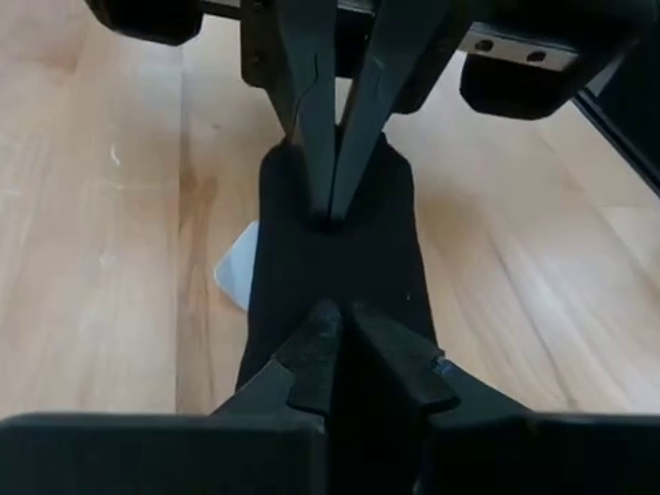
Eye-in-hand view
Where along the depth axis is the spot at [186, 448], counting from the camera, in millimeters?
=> The camera is 34 millimeters from the spot at [186, 448].
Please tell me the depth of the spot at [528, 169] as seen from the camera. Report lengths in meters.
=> 0.231 meters from the camera.
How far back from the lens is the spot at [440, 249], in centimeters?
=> About 18.1 centimeters.
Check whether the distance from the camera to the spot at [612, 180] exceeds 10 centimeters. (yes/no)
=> yes
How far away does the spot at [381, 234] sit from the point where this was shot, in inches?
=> That's 5.1 inches.
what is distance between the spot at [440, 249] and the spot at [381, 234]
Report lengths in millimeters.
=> 59 millimeters or so.
